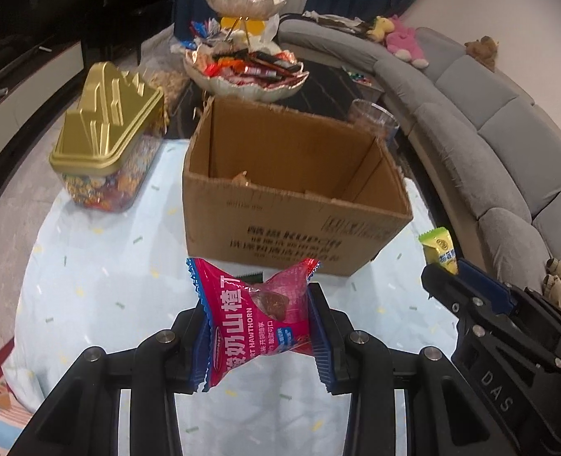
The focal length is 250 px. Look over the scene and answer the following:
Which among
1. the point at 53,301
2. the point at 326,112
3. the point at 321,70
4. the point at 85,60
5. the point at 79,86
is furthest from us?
the point at 79,86

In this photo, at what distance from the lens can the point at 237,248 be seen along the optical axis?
0.942ft

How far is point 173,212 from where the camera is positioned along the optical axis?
344 mm

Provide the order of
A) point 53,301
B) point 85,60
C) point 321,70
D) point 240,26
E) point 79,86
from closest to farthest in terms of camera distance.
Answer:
point 53,301 → point 240,26 → point 321,70 → point 85,60 → point 79,86

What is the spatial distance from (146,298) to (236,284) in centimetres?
23.3

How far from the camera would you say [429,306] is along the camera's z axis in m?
0.359

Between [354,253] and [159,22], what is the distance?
2458 millimetres

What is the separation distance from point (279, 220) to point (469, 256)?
971 millimetres

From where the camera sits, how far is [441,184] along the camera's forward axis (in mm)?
1003

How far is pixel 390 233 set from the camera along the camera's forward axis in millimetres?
256

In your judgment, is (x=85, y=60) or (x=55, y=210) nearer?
(x=55, y=210)

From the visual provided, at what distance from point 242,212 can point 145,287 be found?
163mm

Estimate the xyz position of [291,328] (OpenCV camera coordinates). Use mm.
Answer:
(5, 42, 100)

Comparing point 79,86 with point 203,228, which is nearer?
point 203,228

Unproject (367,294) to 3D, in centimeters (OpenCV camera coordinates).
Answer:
(12.9, 9.7, 34.7)

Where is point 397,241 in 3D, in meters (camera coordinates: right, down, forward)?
(0.212, 0.024, 0.422)

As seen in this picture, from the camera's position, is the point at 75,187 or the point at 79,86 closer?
the point at 75,187

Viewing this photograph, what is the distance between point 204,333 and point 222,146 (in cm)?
30.3

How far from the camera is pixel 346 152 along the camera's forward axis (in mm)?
344

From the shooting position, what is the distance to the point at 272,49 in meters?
0.657

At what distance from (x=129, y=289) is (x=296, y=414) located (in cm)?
25.0

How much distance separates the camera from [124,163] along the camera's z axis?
0.274 meters

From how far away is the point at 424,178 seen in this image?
124.8 cm
